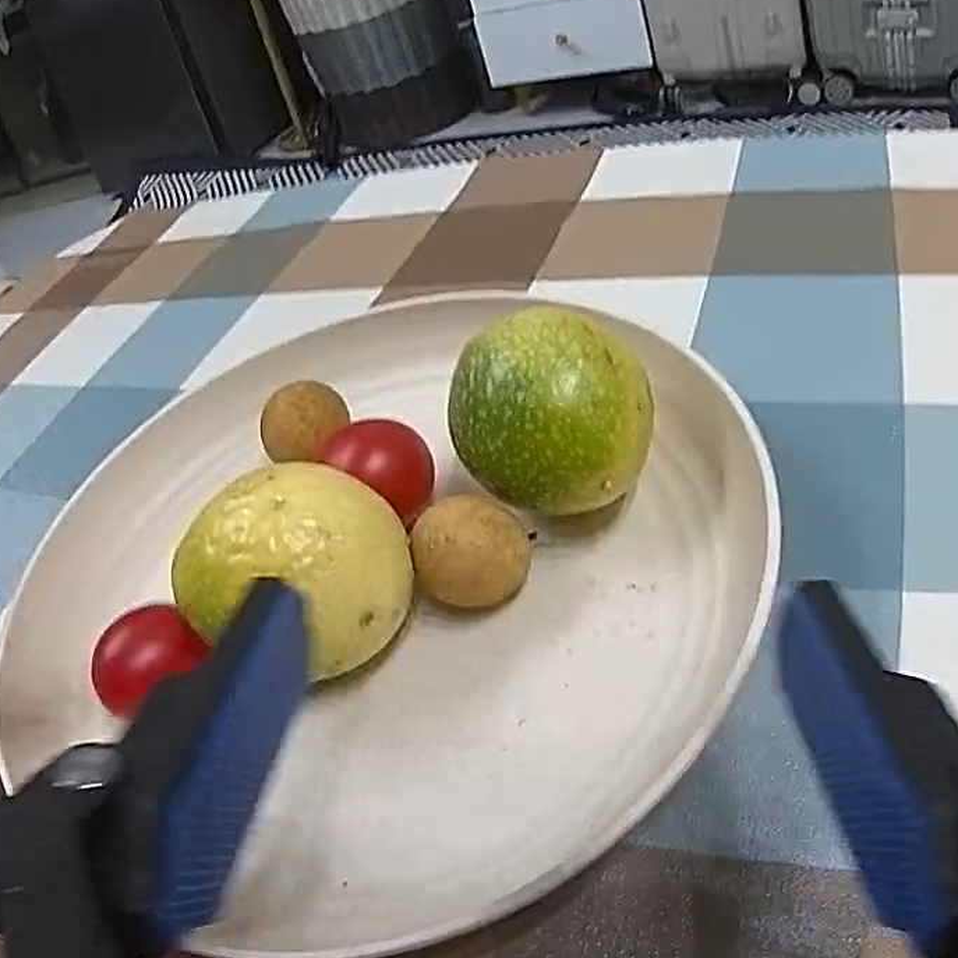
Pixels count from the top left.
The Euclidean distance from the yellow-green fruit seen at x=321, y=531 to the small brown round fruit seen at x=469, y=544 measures 1.3 in.
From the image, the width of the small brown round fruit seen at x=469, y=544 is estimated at 1.1 in.
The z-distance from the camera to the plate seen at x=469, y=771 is 6.7 in.
